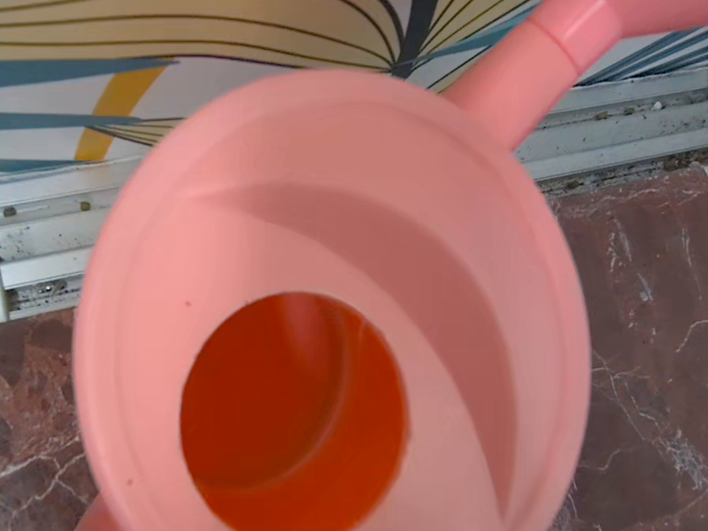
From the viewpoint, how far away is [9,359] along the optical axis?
16.6 cm

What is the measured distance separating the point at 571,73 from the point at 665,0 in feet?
0.075

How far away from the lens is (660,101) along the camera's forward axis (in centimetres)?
39.1

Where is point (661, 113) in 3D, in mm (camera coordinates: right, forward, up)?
(179, 381, 84)

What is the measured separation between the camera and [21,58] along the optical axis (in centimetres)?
14.4

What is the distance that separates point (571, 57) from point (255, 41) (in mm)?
100

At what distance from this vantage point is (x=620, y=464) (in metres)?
0.267

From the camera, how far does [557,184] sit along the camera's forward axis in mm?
312

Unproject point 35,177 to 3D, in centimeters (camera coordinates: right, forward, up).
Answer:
(-14.4, 22.1, 3.8)

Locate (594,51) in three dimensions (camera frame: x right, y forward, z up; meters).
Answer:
(0.048, 0.129, 0.041)

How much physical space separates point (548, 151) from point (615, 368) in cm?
12.3

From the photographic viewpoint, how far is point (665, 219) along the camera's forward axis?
30.0 centimetres

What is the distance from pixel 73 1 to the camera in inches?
5.16

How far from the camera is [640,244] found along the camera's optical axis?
11.47 inches

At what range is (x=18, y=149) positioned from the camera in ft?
0.653

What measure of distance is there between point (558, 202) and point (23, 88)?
229 millimetres

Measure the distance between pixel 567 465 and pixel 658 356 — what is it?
0.729 feet
